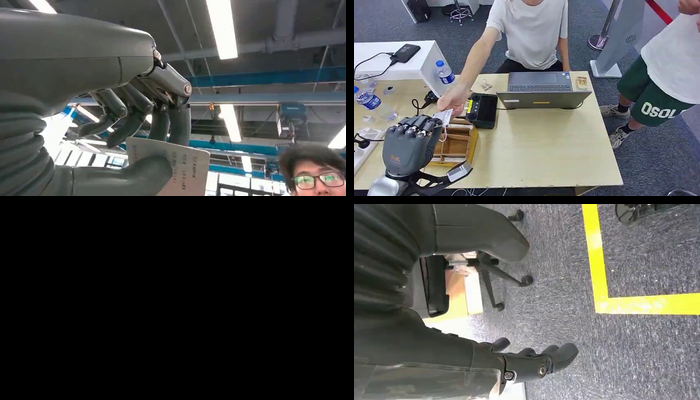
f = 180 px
camera-nearest of the point at (x=287, y=129) and the point at (x=50, y=125): The point at (x=287, y=129)
the point at (x=285, y=121) depth value: 1.96 m
the point at (x=229, y=101) z-depth: 2.51 m
